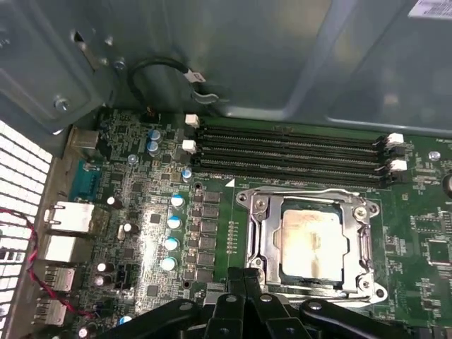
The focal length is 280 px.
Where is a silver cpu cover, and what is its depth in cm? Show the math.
Location: (309, 247)
Endpoints: (247, 244), (370, 248)
Span in the image = sqrt((370 - 247)^2 + (248 - 244)^2) = 123 px
Real span ≈ 8.3 cm
Distance from the camera = focal length * real span / span in the image = 280 * 8.3 / 123 = 18.9 cm
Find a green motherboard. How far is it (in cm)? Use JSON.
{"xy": [412, 227], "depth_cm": 19.7}
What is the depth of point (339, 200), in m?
0.198
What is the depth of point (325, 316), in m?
0.101
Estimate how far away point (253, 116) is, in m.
0.219
